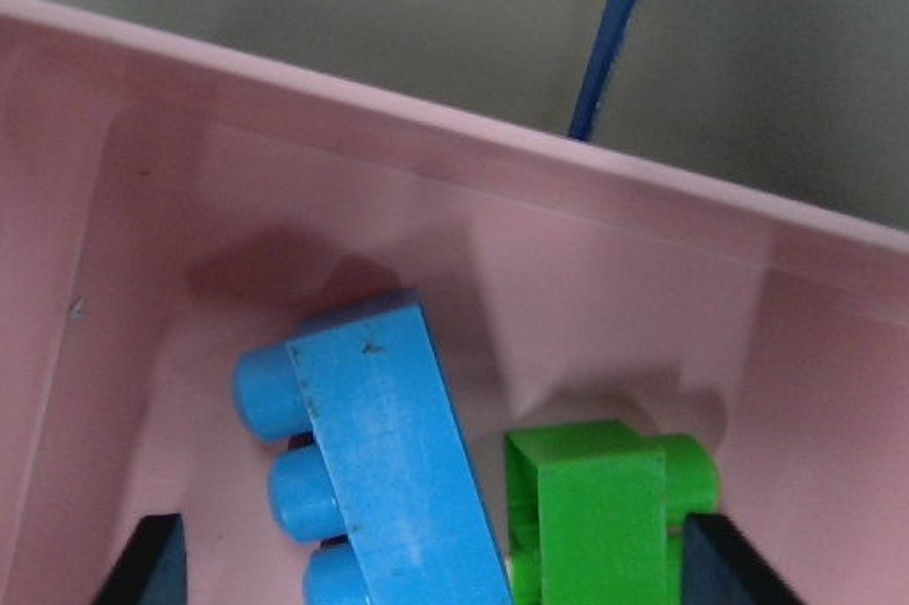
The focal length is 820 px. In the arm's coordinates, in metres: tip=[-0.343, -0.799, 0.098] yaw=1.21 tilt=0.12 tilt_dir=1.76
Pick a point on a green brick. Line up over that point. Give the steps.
Green brick: at (602, 493)
Spot straight below the gripper: (401, 428)
Error right in the image ≈ 0.057 m
Error up in the image ≈ -0.021 m
Image right, in the arm's axes = (cos(yaw), sin(yaw)) = (cos(1.21), sin(1.21)) = (0.353, 0.936)
Image up, in the arm's axes = (-sin(yaw), cos(yaw)) = (-0.936, 0.353)
Move = error right * image right + error up * image up = 0.057 * (0.353, 0.936) + (-0.021) * (-0.936, 0.353) = (0.040, 0.046) m
Target = tip + move = (-0.343, -0.799) + (0.040, 0.046) = (-0.303, -0.753) m
Distance to move = sqrt(0.040^2 + 0.046^2) = 0.061 m
Lined up before the move (within 0.02 m)? 0.061 >= 0.02, so no
